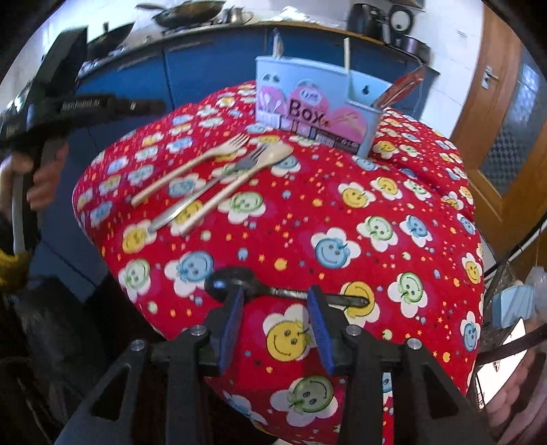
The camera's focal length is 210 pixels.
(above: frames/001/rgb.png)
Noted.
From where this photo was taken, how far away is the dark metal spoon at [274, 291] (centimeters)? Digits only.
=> 14.1
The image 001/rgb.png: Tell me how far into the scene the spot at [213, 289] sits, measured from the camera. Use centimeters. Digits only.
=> 13.3
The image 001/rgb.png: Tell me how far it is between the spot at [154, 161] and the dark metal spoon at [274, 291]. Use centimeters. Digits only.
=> 24.0
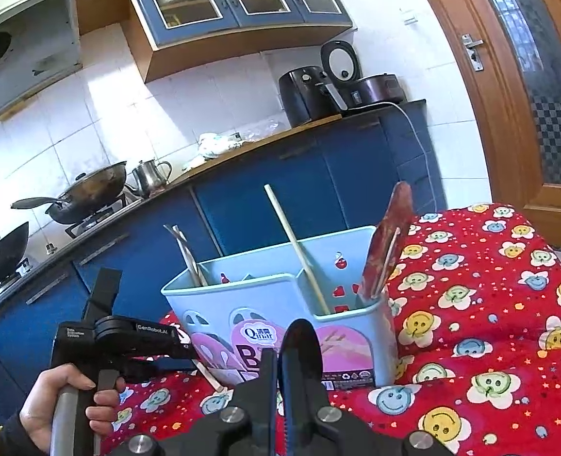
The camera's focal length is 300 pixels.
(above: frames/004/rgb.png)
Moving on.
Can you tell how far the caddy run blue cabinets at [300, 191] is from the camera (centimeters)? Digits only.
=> 98.4
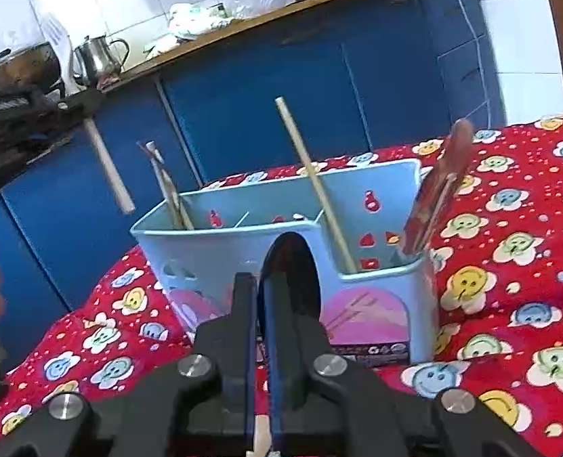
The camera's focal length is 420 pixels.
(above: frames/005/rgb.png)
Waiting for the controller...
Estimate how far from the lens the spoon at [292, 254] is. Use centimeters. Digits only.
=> 12.9
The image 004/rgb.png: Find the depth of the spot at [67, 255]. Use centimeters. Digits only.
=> 62.5
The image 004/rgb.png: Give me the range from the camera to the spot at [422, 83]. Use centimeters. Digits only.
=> 128.4
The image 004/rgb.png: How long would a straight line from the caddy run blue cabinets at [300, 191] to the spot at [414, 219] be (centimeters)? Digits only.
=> 56.0
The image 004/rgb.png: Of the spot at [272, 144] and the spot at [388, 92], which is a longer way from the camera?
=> spot at [388, 92]
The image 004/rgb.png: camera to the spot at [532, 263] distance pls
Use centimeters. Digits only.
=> 23.6
